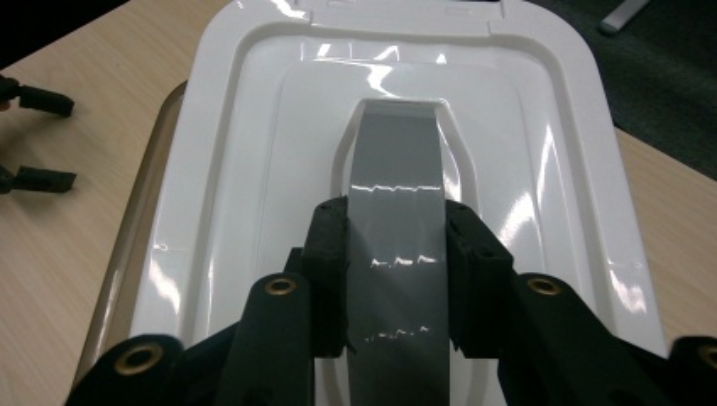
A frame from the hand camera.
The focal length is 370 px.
Operator: Camera distance of the spot at (41, 261)? I need it in cm.
Robot: Close to 31.5 centimeters.
Operator: Depth estimate for the spot at (147, 87), please. I need it in cm.
Robot: Close to 40.8 centimeters.
Operator: Along the optical axis, what's the offset from the spot at (176, 212) to the spot at (655, 139)? I need it in cm.
Robot: Depth difference is 103.9 centimeters.
Operator: The spot at (371, 251) vs the spot at (190, 164), which is nearer the lens?
Robot: The spot at (371, 251), I think.
Operator: Please tell me the depth of the spot at (46, 170) as seen from the camera. I need it in cm.
Robot: Somewhere near 32.5 centimeters.
Operator: Not the pixel distance, the real one: how far is the spot at (655, 139) from the spot at (147, 87)? I need it in cm.
Robot: 142.0 centimeters or so.
